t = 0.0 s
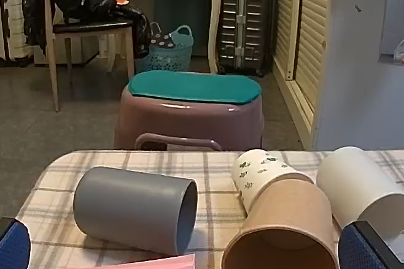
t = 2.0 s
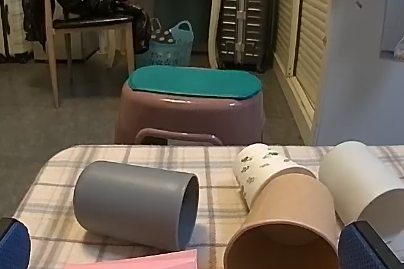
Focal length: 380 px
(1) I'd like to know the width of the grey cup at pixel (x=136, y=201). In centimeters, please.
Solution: 6.9
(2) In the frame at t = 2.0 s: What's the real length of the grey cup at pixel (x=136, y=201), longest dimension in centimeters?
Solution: 11.7
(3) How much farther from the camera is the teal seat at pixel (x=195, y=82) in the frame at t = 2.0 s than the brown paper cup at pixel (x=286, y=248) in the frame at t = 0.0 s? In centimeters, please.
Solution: 54.8
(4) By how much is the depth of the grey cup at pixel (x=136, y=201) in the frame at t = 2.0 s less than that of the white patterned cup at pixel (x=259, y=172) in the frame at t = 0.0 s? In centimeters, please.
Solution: 4.8
